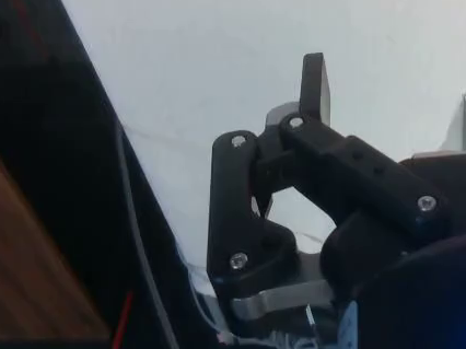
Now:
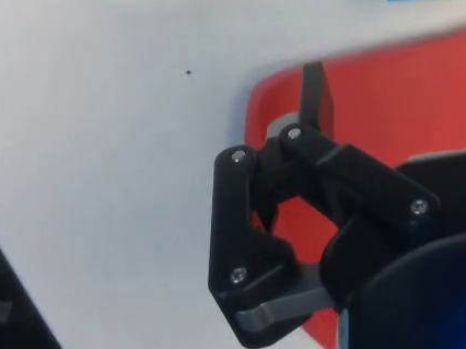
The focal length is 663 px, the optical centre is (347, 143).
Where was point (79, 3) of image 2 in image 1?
out of view
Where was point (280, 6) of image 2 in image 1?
out of view
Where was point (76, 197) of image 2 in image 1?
out of view
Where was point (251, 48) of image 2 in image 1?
out of view
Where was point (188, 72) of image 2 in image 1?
out of view
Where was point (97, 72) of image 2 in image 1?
out of view
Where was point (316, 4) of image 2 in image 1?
out of view
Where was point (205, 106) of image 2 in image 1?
out of view
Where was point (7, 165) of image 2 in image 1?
out of view
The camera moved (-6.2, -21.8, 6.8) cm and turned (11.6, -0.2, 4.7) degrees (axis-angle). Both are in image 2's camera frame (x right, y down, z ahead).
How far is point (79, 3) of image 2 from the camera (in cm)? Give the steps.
Match in image 1: out of view, so can't triangulate
Estimated depth ≈ 36.2 cm
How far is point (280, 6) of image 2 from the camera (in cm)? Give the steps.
Match in image 1: out of view, so can't triangulate
Estimated depth ≈ 36.5 cm
